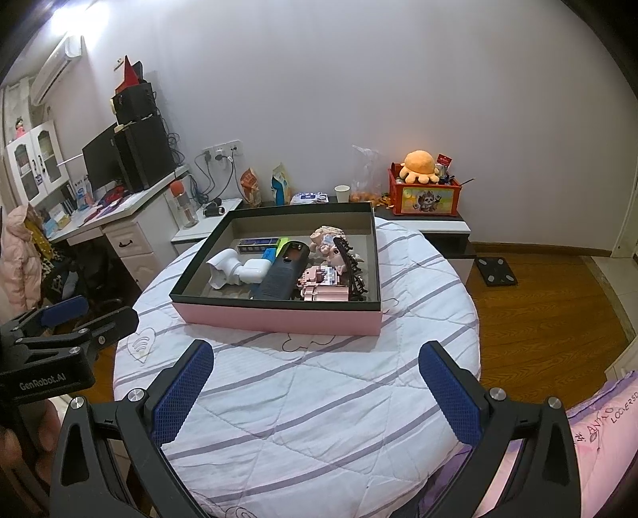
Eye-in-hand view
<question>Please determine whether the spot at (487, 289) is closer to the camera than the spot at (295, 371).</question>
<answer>no</answer>
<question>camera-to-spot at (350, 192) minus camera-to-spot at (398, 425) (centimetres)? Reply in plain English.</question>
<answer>With the spot at (398, 425) set to zero depth, the spot at (350, 192) sits at 98.1 centimeters.</answer>
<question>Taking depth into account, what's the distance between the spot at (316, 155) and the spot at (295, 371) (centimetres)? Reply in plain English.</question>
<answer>The estimated distance from the spot at (295, 371) to the spot at (316, 155) is 113.3 centimeters.</answer>
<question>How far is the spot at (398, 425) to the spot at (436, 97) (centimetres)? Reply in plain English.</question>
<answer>Between the spot at (398, 425) and the spot at (436, 97), the distance is 128.1 centimeters.</answer>
